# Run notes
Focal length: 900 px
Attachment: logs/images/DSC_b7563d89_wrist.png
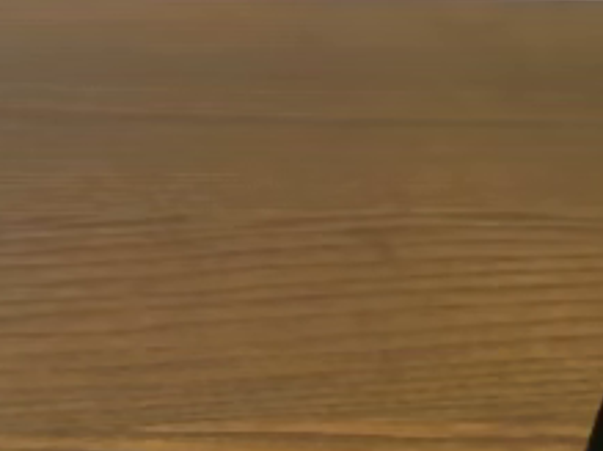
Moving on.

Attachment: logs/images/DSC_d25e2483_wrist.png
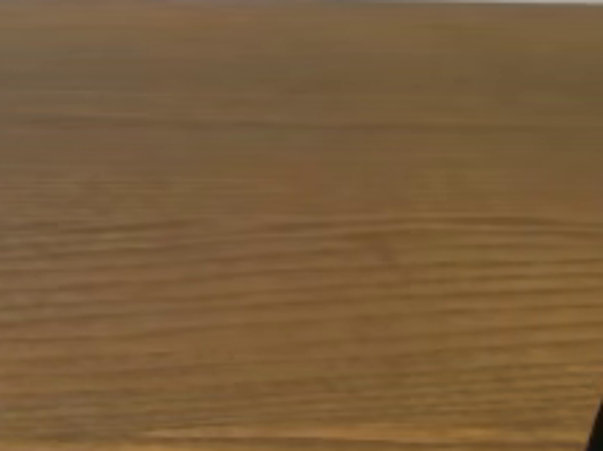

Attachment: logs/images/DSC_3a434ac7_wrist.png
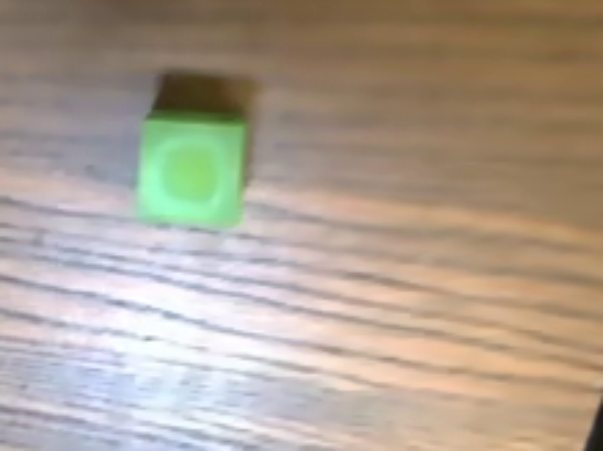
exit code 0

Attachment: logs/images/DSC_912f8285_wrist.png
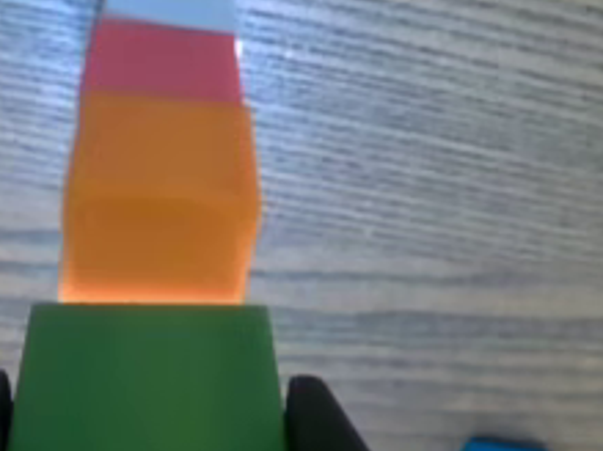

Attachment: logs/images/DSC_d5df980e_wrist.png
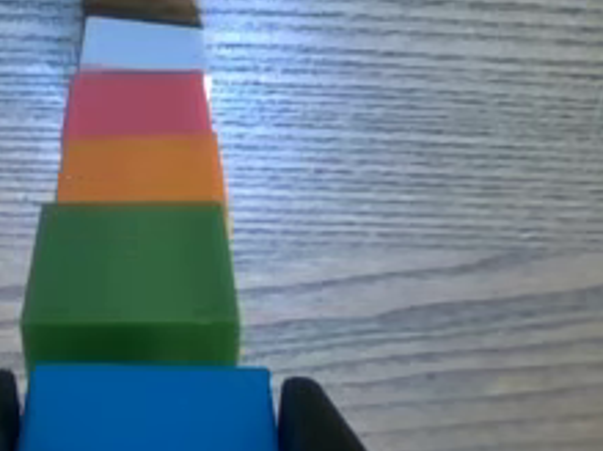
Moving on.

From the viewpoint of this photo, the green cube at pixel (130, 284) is 11 cm away.
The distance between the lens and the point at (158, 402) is 9 cm.
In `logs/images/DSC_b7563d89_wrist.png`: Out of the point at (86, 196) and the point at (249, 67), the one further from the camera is the point at (249, 67).
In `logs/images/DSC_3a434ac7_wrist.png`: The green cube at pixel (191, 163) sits 22 cm from the camera.
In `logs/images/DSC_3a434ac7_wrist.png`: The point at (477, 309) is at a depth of 26 cm.
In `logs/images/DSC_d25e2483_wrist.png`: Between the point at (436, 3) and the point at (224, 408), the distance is 41 cm.
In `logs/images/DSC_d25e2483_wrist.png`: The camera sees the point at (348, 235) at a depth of 42 cm.
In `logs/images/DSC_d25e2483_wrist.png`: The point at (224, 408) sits 33 cm from the camera.
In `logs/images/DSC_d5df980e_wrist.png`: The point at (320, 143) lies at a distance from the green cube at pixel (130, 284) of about 11 cm.
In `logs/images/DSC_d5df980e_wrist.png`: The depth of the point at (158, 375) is 9 cm.
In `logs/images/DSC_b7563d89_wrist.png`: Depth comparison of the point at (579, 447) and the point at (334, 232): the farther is the point at (334, 232).
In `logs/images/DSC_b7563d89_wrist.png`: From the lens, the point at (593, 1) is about 68 cm away.
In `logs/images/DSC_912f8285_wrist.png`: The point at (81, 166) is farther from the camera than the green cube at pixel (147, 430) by 4 cm.
